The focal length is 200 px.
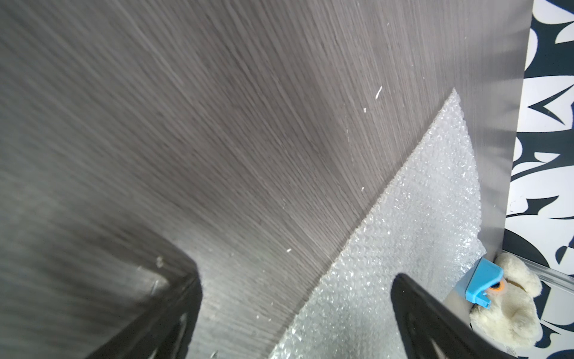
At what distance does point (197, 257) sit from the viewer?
0.306 feet

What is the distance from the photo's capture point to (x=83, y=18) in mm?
59

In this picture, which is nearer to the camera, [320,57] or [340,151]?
[320,57]

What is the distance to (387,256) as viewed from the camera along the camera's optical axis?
0.647ft

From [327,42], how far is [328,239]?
0.385ft

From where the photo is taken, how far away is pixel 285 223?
4.70 inches

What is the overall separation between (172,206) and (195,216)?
10 mm

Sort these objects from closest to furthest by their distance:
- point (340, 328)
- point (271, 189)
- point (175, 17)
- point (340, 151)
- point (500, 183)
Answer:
1. point (175, 17)
2. point (271, 189)
3. point (340, 151)
4. point (340, 328)
5. point (500, 183)

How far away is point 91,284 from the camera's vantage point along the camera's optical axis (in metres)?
0.073

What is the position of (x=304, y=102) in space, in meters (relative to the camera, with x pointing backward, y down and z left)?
(-0.109, -0.037, -0.008)

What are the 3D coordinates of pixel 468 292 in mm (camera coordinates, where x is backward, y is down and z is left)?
(-470, 259, -421)

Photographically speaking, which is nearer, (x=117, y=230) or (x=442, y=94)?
(x=117, y=230)

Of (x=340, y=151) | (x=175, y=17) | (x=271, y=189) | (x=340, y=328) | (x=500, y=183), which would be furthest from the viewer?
(x=500, y=183)

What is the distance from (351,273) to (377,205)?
58 mm

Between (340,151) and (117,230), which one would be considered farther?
(340,151)

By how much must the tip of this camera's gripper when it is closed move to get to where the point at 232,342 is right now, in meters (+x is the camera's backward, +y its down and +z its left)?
(-0.019, 0.040, 0.033)

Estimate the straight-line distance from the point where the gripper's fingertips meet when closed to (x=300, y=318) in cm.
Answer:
6.8

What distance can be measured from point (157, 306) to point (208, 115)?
0.072 metres

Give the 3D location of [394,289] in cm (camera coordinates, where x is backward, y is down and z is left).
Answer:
(-9.4, 5.1, -4.9)

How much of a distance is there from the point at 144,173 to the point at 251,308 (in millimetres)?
91

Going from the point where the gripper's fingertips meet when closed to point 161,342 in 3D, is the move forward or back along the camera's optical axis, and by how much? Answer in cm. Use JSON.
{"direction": "back", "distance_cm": 2.2}

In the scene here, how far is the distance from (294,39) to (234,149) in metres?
0.059

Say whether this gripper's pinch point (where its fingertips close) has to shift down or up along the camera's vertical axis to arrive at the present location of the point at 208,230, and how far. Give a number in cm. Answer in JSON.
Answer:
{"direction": "up", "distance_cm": 2.6}

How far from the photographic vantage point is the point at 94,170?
0.067 m

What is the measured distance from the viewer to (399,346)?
27.6 cm

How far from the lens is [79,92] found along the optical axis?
61mm

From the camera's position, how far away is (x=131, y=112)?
7.0 cm
